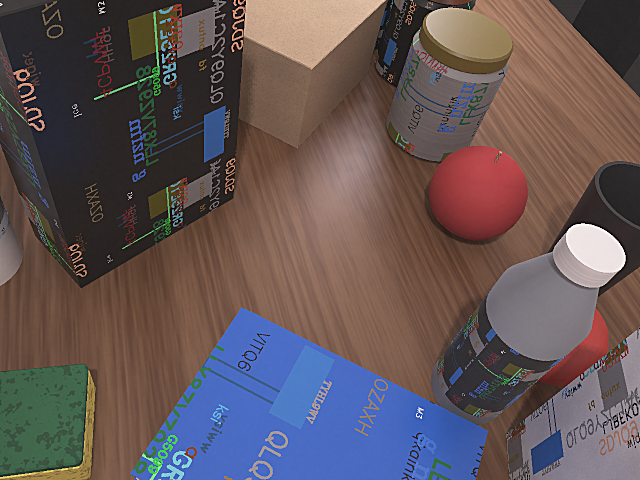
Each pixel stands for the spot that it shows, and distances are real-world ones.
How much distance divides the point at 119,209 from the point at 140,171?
0.03 meters

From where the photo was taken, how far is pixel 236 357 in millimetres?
368

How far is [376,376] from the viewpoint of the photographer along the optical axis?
1.234 feet

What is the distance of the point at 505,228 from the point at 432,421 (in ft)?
0.58

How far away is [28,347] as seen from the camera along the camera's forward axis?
36.6 cm

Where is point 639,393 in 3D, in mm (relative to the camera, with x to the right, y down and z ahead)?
(148, 71, 256)

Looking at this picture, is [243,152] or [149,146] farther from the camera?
[243,152]

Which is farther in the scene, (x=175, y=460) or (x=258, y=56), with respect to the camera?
(x=258, y=56)

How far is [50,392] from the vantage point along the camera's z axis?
31.7cm

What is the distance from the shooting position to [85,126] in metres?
0.31

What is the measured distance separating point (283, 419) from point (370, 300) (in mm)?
125

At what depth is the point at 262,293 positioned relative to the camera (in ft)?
1.38

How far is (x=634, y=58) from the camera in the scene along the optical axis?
1423 mm

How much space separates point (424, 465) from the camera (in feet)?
1.13

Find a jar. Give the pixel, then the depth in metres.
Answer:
[448, 82], 0.471 metres

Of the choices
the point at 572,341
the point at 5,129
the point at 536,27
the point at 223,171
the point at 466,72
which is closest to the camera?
the point at 572,341

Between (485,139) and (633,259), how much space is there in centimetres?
22.7

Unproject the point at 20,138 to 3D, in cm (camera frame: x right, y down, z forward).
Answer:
(-16.5, -5.6, 30.6)
